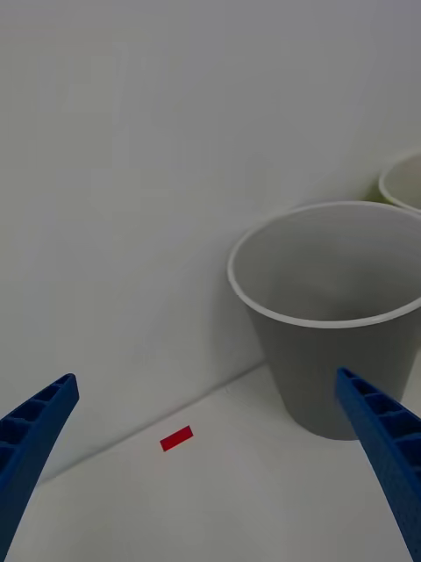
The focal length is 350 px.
- Which has the larger distance to the camera, the gray bin located at (338, 352) or pixel (57, 367)?
- Pixel (57, 367), by depth.
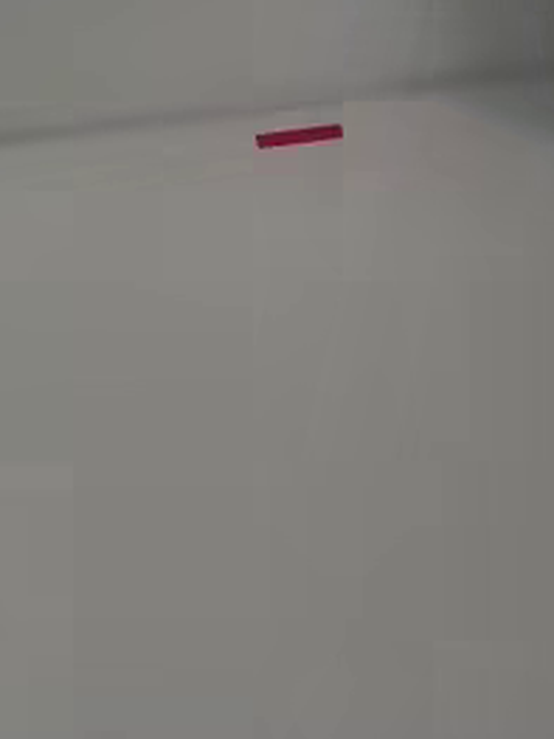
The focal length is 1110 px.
- Which has the larger distance to the camera, pixel (153, 344) or pixel (229, 656)?
- Pixel (153, 344), by depth.
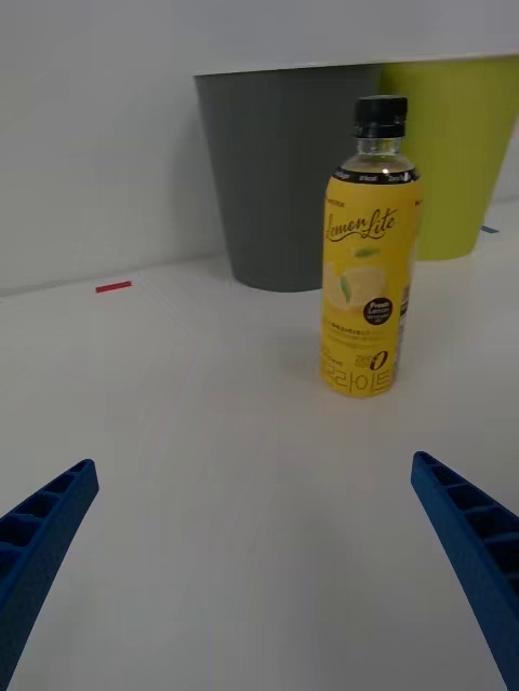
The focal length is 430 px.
- Which has the larger distance to the camera, pixel (107, 375) or the bottle located at (368, 292)?
- Pixel (107, 375), by depth.
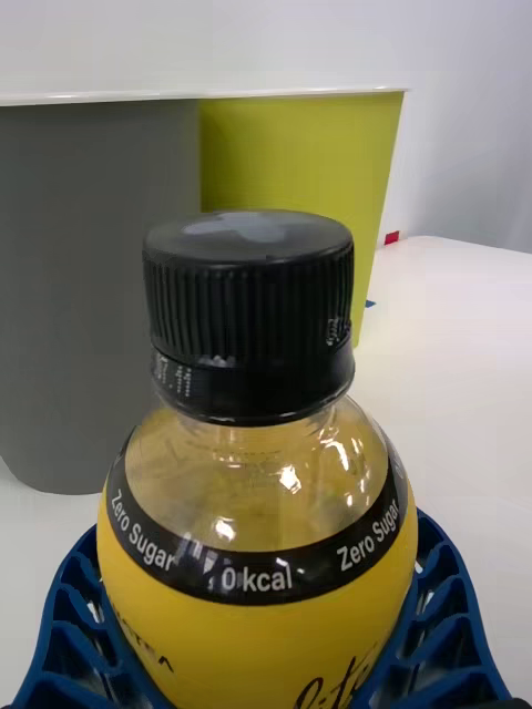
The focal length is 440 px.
- Which has the larger distance to the camera, pixel (24, 614) or pixel (29, 502)?
- Pixel (29, 502), by depth.
